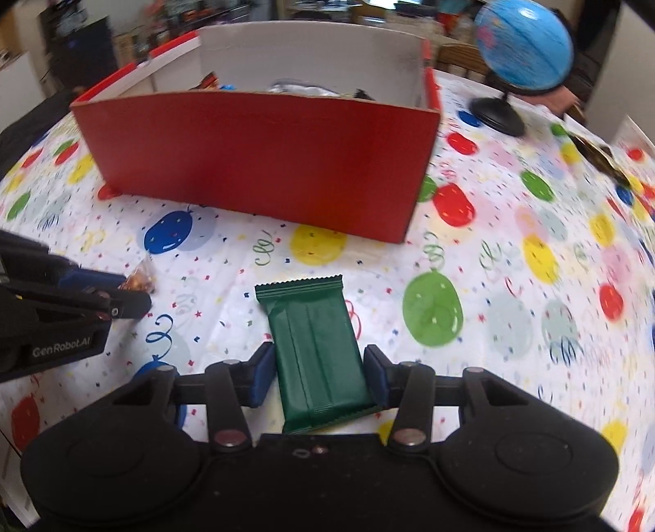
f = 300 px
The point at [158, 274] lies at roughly 198 mm from the camera.
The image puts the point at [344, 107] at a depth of 131 mm.
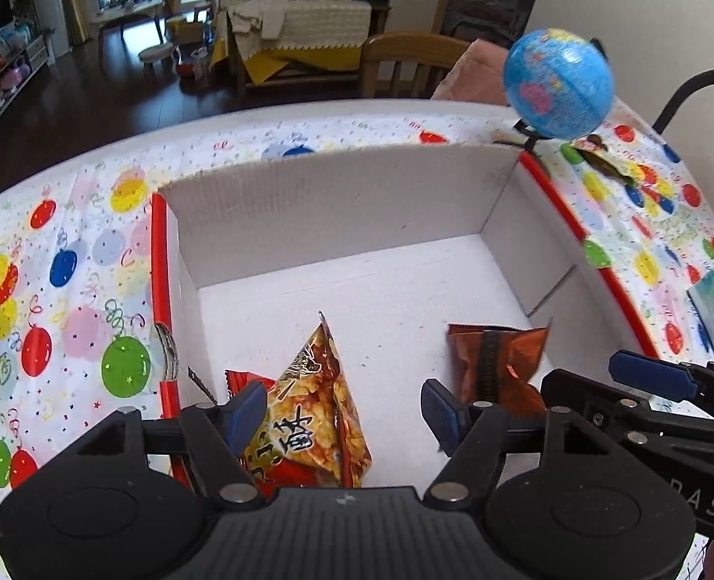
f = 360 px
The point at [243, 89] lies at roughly 1640 mm from the camera.
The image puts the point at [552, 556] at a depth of 38 mm.
